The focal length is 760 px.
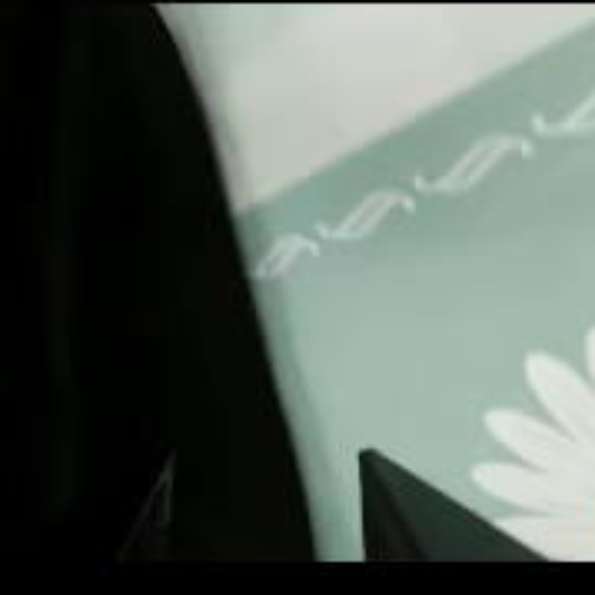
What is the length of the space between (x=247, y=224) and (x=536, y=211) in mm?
94

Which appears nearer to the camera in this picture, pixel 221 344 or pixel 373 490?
pixel 373 490

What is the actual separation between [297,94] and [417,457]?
0.405ft

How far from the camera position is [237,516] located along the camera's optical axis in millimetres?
271

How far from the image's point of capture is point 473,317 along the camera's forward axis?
229mm

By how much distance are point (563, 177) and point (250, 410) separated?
128 mm

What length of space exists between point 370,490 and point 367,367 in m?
0.08

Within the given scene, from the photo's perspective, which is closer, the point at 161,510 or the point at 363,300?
the point at 161,510

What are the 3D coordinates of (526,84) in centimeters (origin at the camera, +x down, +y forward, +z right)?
(-5.5, 20.3, 5.9)

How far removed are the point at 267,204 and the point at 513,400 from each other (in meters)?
0.10

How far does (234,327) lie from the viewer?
26.5 centimetres

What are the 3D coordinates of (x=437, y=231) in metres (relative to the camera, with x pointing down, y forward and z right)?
(-0.019, 0.227, 0.041)

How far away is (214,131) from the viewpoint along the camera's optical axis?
0.832 feet

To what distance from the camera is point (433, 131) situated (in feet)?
0.72

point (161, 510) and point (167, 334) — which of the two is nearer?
point (161, 510)

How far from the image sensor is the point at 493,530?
145 mm

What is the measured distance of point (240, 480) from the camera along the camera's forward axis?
0.27 metres

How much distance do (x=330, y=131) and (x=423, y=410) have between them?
0.09 meters

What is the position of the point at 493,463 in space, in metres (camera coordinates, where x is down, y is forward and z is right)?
(0.052, 0.242, 0.062)

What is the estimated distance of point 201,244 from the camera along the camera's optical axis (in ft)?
0.86

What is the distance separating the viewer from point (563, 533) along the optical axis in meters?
0.24
